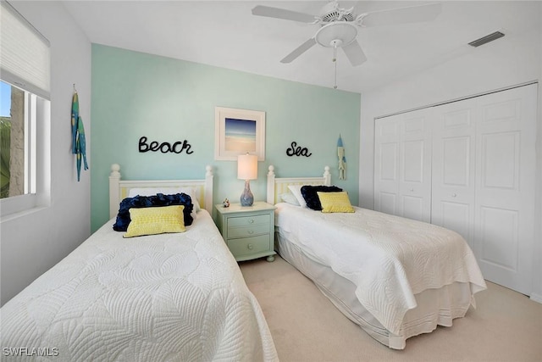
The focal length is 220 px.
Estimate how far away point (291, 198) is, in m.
3.02
